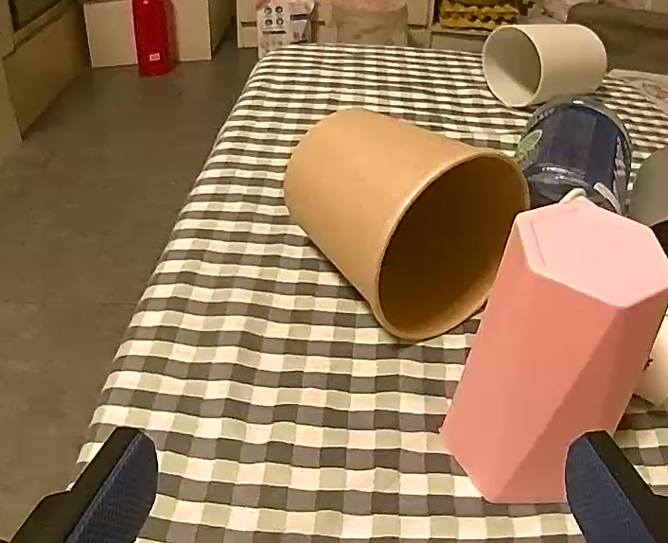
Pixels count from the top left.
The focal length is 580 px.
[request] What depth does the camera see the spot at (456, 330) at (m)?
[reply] 0.265 m
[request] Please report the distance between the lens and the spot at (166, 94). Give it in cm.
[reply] 173.6 cm
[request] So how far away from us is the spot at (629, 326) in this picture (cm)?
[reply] 14.4 cm
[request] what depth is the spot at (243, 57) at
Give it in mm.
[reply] 1979 mm
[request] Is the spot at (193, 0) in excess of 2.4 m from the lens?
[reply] nope
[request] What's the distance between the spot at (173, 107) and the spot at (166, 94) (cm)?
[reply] 11.1 cm
